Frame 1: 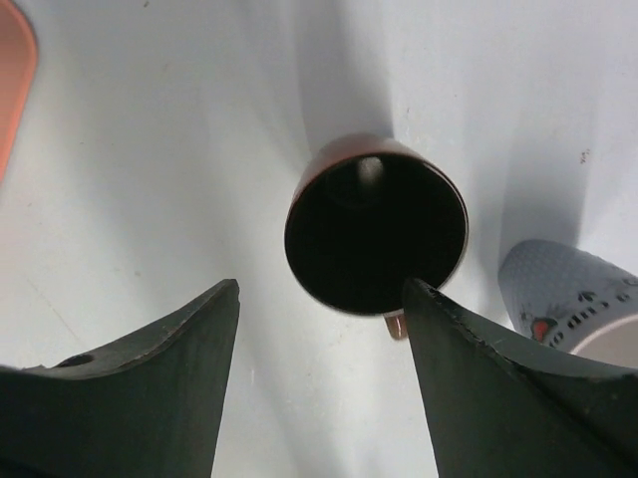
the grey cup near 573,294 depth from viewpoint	18cm
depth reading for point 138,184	23cm
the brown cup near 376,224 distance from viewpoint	21cm
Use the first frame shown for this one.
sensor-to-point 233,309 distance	14cm
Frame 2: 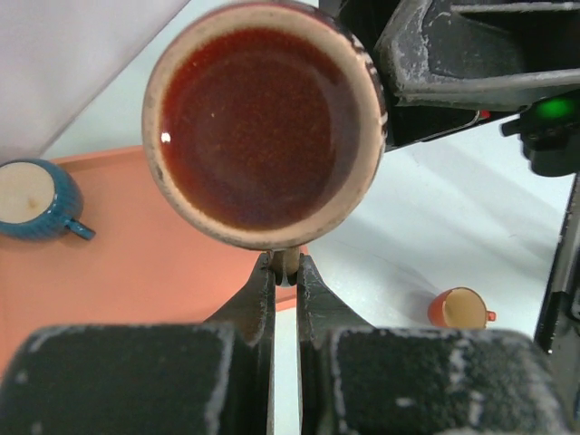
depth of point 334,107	9cm
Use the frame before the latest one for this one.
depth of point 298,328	28cm
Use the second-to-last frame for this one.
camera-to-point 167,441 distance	8cm
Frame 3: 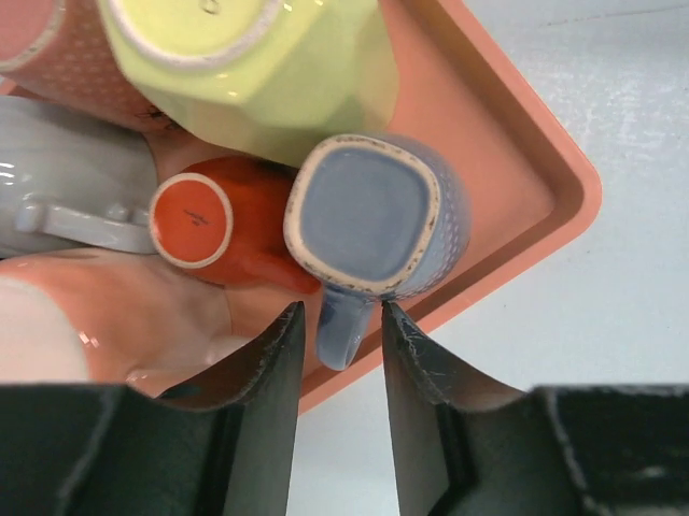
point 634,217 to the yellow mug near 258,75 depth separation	9cm
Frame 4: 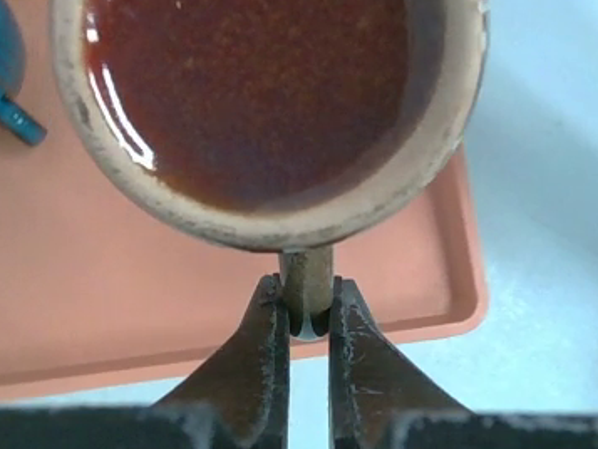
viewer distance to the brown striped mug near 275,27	9cm
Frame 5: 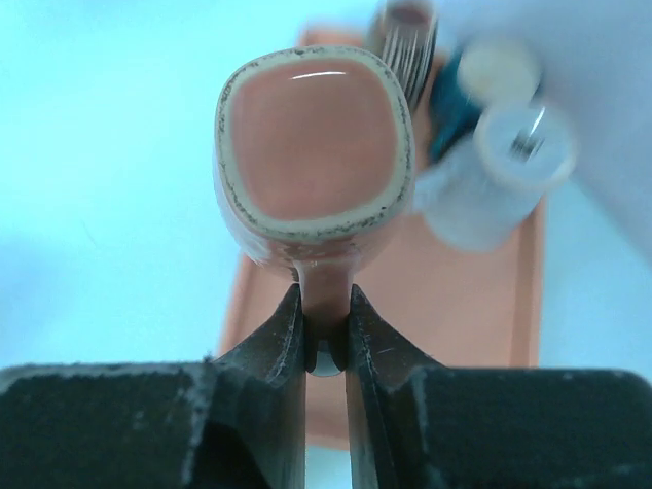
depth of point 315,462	29cm
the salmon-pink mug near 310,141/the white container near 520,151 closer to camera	The salmon-pink mug
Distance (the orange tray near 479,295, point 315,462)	18cm
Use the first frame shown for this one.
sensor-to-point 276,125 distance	21cm
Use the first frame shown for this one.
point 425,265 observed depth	17cm
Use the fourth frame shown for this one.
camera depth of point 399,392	8cm
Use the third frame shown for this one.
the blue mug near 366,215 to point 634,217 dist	15cm
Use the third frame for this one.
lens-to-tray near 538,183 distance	19cm
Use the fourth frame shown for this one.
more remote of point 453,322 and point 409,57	Point 453,322
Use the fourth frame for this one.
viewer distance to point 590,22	44cm
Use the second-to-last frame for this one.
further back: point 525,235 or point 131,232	Point 525,235
